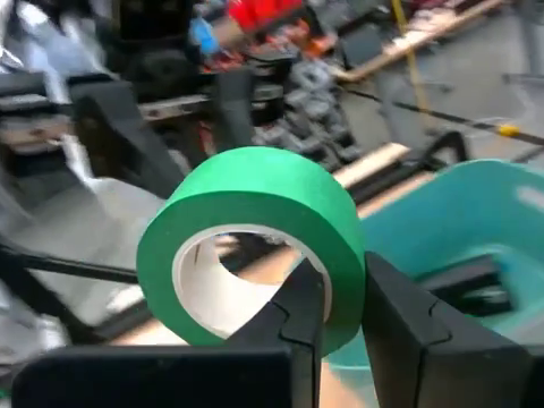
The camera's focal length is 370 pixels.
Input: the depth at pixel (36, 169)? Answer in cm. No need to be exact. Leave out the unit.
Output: 20
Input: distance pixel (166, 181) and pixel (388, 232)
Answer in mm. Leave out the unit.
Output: 324
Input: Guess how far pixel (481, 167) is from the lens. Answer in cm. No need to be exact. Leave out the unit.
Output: 40
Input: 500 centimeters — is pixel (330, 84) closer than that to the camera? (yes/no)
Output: yes
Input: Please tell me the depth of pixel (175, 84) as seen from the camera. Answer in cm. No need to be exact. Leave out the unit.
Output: 23
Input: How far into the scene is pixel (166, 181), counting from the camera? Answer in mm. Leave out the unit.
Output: 194
